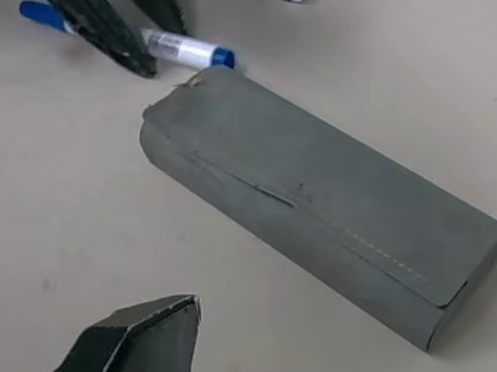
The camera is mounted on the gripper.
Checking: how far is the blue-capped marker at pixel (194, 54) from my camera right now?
30.8 centimetres, roughly.
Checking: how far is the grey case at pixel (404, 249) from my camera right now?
22.1 centimetres, roughly.
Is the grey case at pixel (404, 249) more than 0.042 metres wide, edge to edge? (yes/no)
yes
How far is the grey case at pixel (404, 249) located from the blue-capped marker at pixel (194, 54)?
Straight line: 16.5 centimetres.
